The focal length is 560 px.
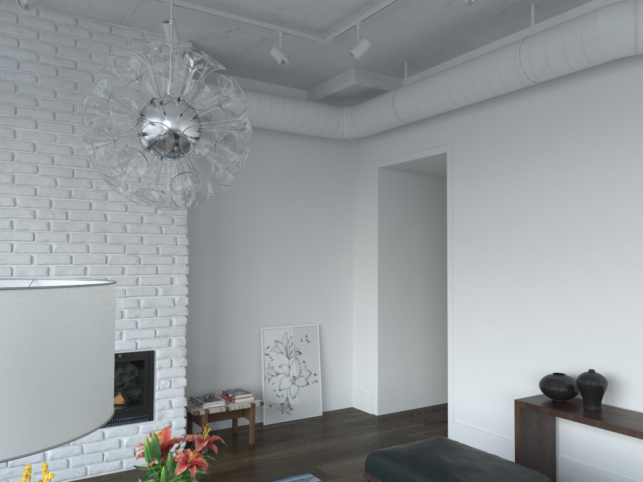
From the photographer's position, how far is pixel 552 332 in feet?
12.6

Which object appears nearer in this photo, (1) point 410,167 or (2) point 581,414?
(2) point 581,414

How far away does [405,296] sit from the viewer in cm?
569

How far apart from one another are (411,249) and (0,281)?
4.98 m

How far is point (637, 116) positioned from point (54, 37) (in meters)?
3.83

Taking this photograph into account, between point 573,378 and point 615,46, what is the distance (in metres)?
2.02

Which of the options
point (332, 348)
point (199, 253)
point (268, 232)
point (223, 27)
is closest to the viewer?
point (223, 27)

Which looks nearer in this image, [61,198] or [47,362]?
[47,362]

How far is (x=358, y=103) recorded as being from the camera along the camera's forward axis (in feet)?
18.2

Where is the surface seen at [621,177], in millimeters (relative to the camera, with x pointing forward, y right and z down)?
(3465, 1870, -397)

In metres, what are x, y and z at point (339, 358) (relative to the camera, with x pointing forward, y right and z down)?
(5.71, 0.18, 1.21)

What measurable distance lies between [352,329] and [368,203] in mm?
1331

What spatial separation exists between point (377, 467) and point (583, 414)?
126 centimetres

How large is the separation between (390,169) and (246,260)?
1.71m

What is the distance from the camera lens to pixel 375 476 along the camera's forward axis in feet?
10.0

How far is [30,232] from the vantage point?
370 cm

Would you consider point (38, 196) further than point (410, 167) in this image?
No

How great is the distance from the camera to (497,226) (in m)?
4.27

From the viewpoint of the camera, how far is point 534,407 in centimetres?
347

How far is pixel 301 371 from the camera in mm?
5389

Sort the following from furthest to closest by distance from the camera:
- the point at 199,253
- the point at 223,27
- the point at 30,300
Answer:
the point at 199,253 > the point at 223,27 > the point at 30,300

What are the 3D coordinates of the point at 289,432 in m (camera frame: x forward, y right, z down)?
(4.91, -0.28, 1.69)

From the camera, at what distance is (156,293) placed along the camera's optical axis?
414 cm
